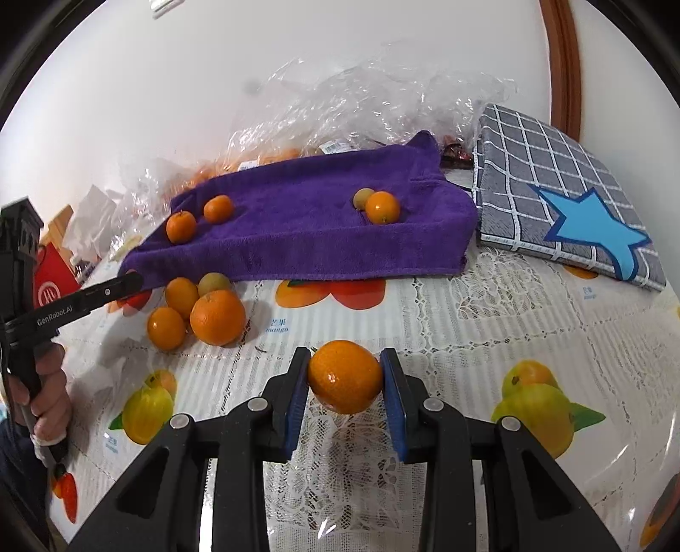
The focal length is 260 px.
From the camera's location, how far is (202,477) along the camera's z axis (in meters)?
0.055

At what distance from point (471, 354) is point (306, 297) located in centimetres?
12.0

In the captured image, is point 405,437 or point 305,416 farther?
point 305,416

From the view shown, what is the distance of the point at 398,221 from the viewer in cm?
22.7

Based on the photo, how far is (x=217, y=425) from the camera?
7.0 cm

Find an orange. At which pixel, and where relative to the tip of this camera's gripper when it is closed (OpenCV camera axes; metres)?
(344,377), offset (-0.002, -0.002, -0.034)

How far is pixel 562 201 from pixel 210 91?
640 millimetres

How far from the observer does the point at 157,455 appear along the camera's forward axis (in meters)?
0.048

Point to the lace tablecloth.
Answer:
(446,306)

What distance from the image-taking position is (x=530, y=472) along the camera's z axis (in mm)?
46

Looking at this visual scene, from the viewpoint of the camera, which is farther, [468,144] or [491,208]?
[468,144]

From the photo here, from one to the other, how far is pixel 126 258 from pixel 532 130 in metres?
0.580

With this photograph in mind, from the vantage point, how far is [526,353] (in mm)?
129

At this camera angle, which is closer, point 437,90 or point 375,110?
point 437,90

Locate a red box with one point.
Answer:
[53, 282]

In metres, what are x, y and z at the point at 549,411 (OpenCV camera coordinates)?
(0.113, 0.068, 0.100)

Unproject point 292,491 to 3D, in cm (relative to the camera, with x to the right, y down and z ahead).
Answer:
(-2.6, 9.9, 9.7)

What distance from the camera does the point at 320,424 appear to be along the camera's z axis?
12.3 centimetres

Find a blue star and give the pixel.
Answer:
[565,204]

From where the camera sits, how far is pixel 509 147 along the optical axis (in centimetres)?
25.8

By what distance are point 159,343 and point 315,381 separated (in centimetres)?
14.3
